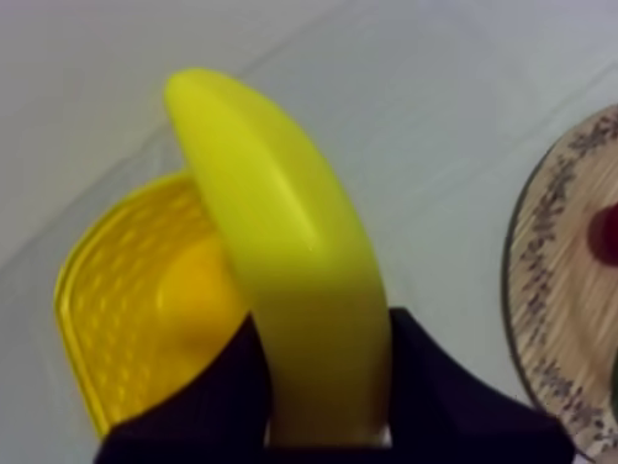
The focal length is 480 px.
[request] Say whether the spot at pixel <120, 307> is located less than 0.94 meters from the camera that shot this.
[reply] Yes
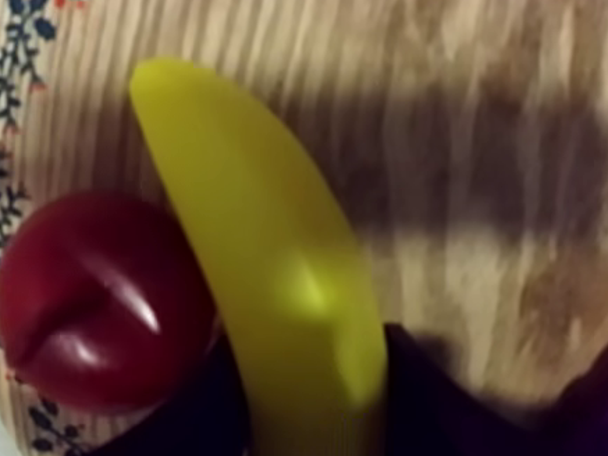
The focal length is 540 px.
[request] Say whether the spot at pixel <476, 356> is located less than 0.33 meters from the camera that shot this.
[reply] Yes
